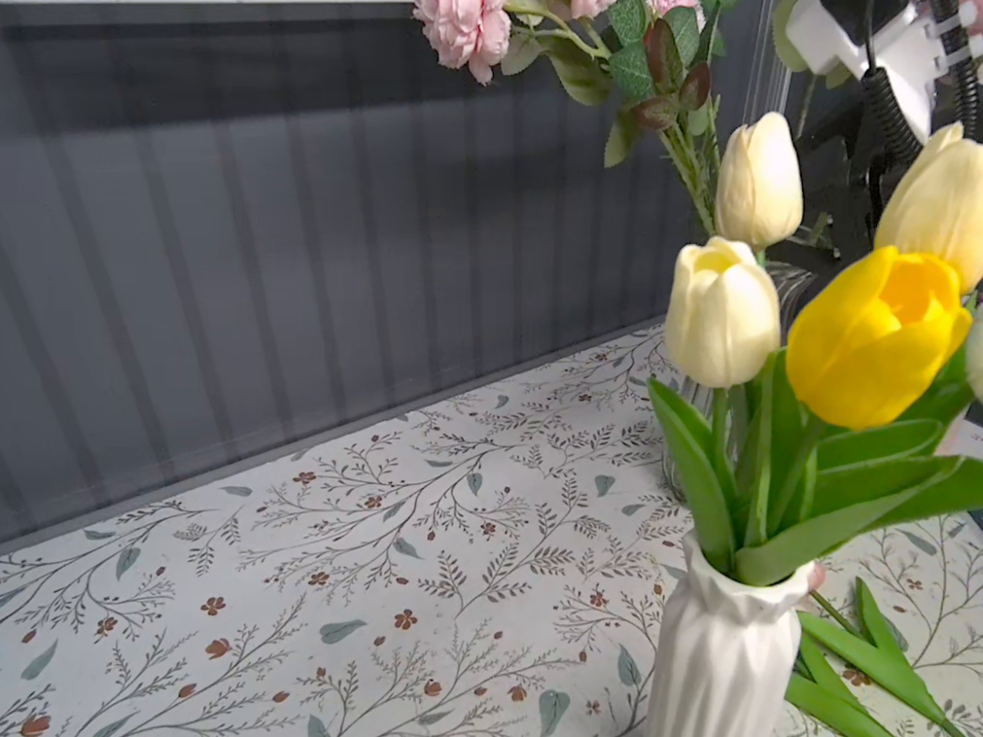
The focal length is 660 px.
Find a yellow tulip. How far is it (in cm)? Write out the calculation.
Position in the image: (880, 330)
Edges: (828, 286), (928, 385)
Size in the image = sqrt((928 - 828)^2 + (385 - 286)^2) = 141 px
Actual size: about 3.1 cm
Depth = focal length * actual size / size in the image = 660 * 3.1 / 141 = 14.5 cm
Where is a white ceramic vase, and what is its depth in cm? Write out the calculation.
Position in the image: (730, 625)
Edges: (652, 683), (779, 715)
Size in the image = sqrt((779 - 652)^2 + (715 - 683)^2) = 131 px
Actual size: about 5.6 cm
Depth = focal length * actual size / size in the image = 660 * 5.6 / 131 = 28.2 cm
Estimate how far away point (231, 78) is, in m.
0.50
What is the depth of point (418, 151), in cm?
61.3
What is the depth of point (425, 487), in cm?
58.5
